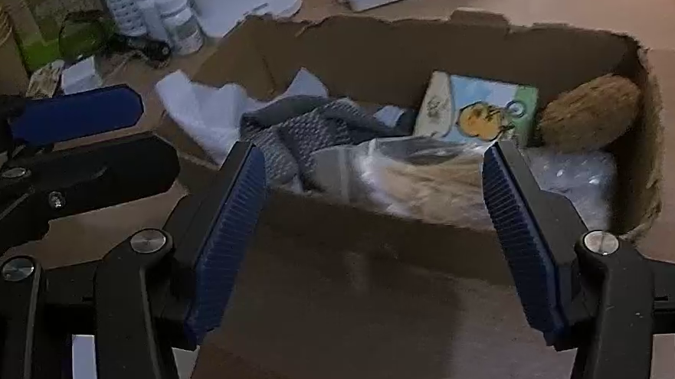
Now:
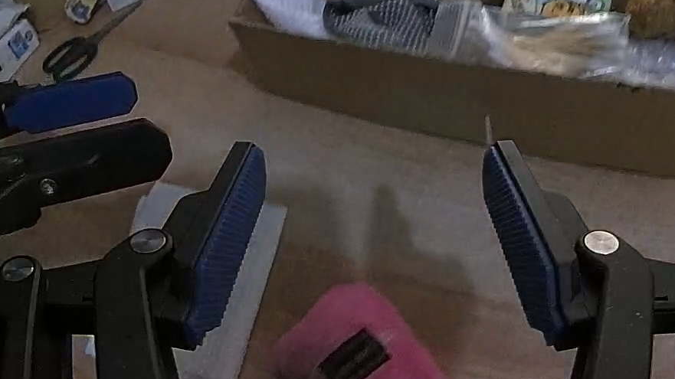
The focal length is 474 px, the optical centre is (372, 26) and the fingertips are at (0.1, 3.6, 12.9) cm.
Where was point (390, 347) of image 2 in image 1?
out of view
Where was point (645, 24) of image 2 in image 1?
[559, 141]
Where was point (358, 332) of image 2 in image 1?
out of view
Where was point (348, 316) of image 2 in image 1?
out of view
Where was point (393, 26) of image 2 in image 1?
[301, 144]
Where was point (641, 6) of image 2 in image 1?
[555, 122]
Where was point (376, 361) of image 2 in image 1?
out of view
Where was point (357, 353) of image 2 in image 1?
out of view
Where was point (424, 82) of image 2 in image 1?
[317, 213]
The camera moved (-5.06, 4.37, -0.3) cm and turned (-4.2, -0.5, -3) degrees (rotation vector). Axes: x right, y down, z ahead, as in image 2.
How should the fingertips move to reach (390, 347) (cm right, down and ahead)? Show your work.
Same point in image 1: out of view, so can't triangulate
Depth ≈ 13.5 cm
Right of the camera ≈ 0.6 cm
Down from the camera ≈ 11.0 cm
Offset = (right, down, depth) − fingertips = (0.6, 11.0, 13.5) − (0.1, 3.6, 12.9) = (0.5, 7.4, 0.6) cm
Would the fingertips close on that exact spot? no
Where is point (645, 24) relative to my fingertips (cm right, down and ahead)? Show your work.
Same point in image 1: (559, 141)
Lens distortion: too large to triangulate
Depth ≈ 20.8 cm
Right of the camera ≈ 13.6 cm
Down from the camera ≈ -0.1 cm
Offset = (right, down, depth) − fingertips = (13.6, -0.1, 20.8) − (0.1, 3.6, 12.9) = (13.5, -3.7, 7.9) cm
Would the fingertips close on that exact spot? no
